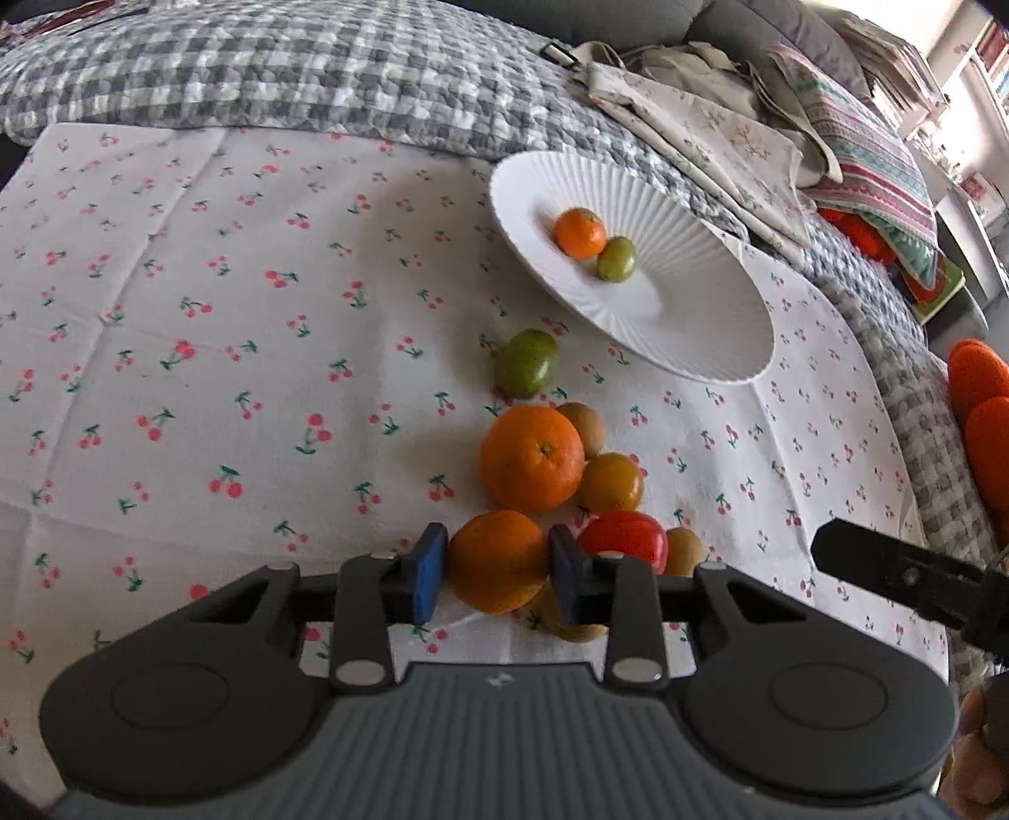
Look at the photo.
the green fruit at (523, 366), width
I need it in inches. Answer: about 1.0 in
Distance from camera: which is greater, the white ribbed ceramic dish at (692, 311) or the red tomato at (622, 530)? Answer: the white ribbed ceramic dish
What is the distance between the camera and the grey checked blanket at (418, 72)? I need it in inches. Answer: about 11.5 in
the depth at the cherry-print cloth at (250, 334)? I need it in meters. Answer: about 0.194 m
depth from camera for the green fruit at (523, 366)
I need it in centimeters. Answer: about 21.5 cm
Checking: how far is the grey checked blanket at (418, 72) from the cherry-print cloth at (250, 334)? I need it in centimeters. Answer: about 26.0 cm
